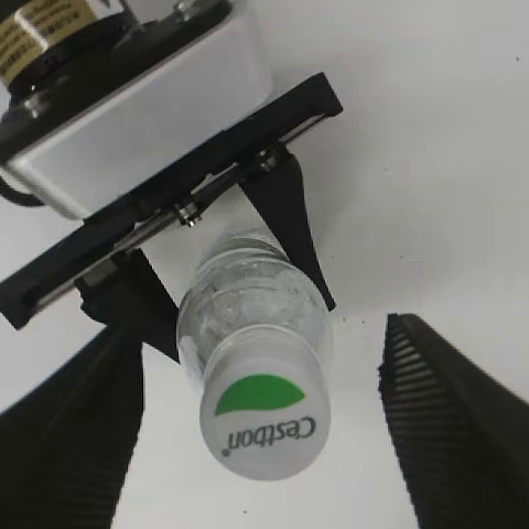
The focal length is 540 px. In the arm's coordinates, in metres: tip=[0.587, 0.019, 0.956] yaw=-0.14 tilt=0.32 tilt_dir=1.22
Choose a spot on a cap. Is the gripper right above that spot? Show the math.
Cap: at (263, 428)
Going straight down, the gripper lands at: (260, 336)
Error right in the image ≈ 0.001 m
Error up in the image ≈ -0.020 m
Image right, in the arm's axes = (cos(yaw), sin(yaw)) = (cos(-0.14), sin(-0.14)) = (0.990, -0.140)
Image up, in the arm's axes = (-sin(yaw), cos(yaw)) = (0.140, 0.990)
Move = error right * image right + error up * image up = 0.001 * (0.990, -0.140) + (-0.020) * (0.140, 0.990) = (-0.002, -0.020) m
Goal = tip + move = (0.587, 0.019) + (-0.002, -0.020) = (0.585, -0.001) m
Length of the move = sqrt((-0.002)^2 + (-0.020)^2) = 0.02010 m
Lined up (within 0.02 m)? 0.02010 >= 0.02, so no
